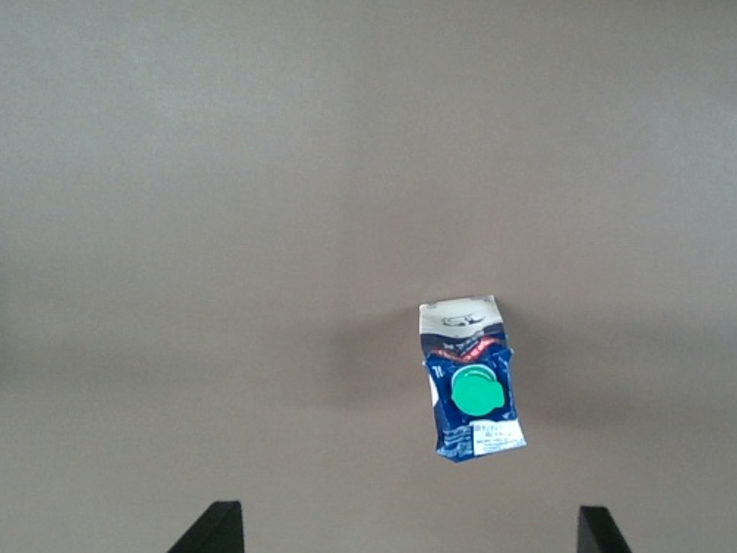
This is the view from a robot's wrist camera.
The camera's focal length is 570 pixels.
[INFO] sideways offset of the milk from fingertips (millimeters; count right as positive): 25
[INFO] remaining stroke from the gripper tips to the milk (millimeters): 218
